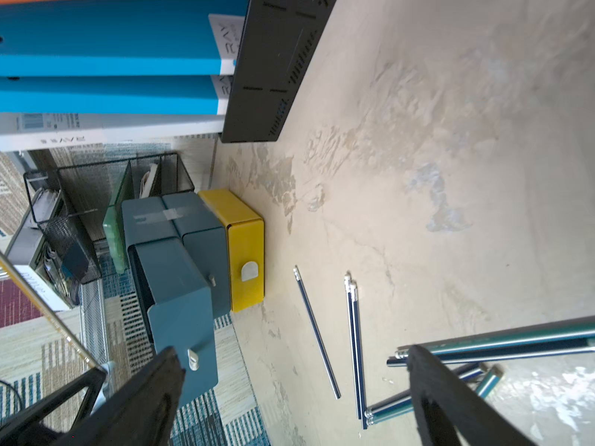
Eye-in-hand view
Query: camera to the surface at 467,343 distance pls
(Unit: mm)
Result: roughly 205mm
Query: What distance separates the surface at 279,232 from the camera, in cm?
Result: roughly 44.4cm
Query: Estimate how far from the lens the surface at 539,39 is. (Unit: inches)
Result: roughly 5.6in
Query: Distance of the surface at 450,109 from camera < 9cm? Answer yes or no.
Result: no
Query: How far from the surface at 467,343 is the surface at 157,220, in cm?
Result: roughly 46.7cm
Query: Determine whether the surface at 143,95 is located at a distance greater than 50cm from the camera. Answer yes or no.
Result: no
